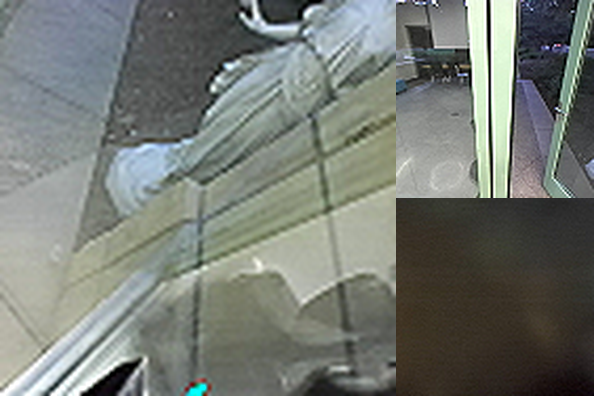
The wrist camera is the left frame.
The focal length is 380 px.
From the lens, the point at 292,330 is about 23.2 cm away.
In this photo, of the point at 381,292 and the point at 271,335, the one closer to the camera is the point at 381,292.
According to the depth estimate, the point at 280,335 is 23.9 cm from the camera.
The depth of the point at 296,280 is 24.0 cm.
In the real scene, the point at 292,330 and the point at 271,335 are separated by 1.8 cm, point to point.
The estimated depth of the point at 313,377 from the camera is 21.2 cm.
